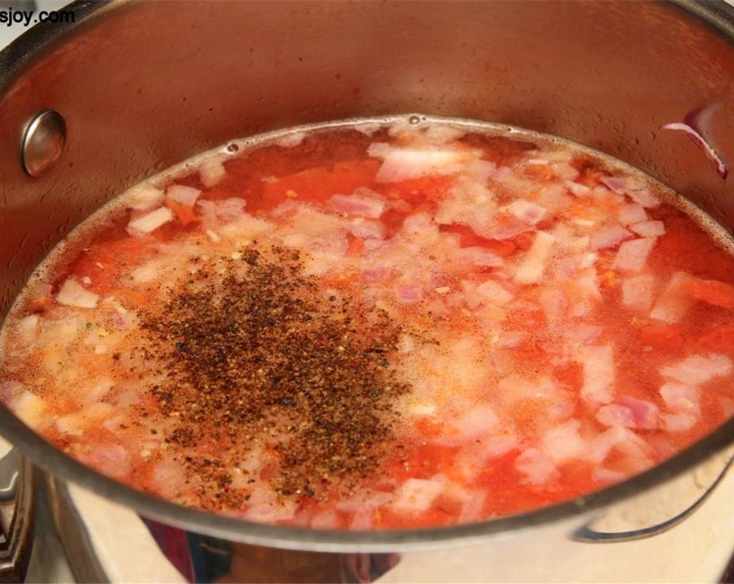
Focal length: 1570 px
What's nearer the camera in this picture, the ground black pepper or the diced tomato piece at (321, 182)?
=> The ground black pepper is closest.
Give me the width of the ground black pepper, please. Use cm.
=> I'd say 7.3 centimeters.
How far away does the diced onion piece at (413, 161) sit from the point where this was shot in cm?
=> Depth: 57.0 centimeters.
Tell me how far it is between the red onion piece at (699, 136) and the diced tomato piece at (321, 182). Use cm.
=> I'd say 13.3 centimeters.
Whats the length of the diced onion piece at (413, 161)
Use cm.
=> It's about 3.6 centimeters long.
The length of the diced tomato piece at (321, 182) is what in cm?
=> It's 4.3 centimeters long.
